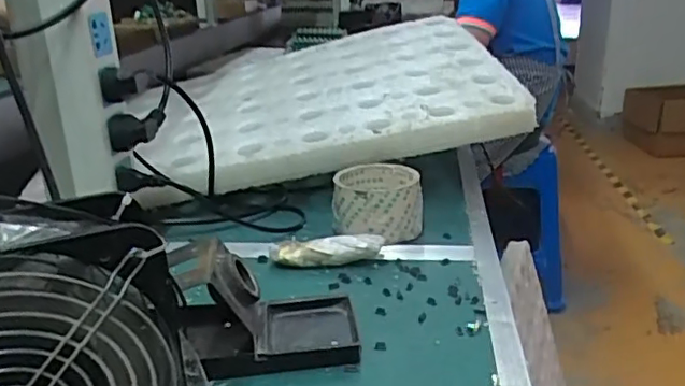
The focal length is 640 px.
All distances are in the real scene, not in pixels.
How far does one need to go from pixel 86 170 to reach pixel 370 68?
0.402 m

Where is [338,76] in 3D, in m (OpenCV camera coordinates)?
(-0.005, -0.154, 0.850)

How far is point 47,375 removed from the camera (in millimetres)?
281

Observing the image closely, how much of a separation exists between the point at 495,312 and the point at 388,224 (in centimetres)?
15.1

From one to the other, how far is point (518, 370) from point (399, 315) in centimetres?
10.7

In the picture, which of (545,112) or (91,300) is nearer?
(91,300)

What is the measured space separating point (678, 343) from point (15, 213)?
1860mm

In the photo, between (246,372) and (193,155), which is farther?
(193,155)

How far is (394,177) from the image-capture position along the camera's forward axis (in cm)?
66.2

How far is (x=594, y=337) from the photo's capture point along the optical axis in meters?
1.807

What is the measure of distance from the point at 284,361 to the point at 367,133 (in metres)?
0.318

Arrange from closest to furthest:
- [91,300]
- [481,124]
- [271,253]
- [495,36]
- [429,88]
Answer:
[91,300]
[271,253]
[481,124]
[429,88]
[495,36]

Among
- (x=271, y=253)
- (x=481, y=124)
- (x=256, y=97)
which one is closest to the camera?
(x=271, y=253)

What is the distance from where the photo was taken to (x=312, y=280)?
1.795 ft

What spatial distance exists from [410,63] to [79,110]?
44.3 centimetres

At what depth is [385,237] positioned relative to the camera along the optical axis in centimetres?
59.7

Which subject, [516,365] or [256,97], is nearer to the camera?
[516,365]

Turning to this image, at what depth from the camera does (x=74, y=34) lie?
52.7 cm

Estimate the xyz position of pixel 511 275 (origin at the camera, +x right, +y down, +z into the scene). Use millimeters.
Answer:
(278, 136, 1031)

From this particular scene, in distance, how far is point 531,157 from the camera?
182.5 cm

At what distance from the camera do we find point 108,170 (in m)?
0.567

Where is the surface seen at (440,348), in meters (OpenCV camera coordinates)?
(0.069, 0.110, 0.441)

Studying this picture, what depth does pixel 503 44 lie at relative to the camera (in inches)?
67.26
